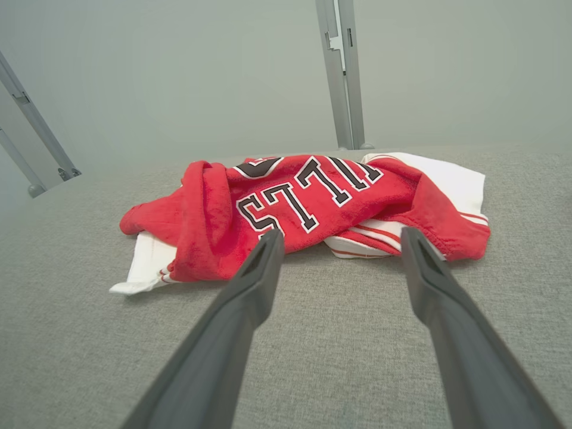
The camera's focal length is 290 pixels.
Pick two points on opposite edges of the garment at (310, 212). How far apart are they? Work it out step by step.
Real span ≈ 36.9 cm
Opposite edges: (123, 232), (482, 195)
Apparent span = sqrt((482 - 123)^2 + (232 - 195)^2) = 361 px
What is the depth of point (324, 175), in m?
0.26
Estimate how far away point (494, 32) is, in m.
0.58
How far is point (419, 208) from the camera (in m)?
0.21
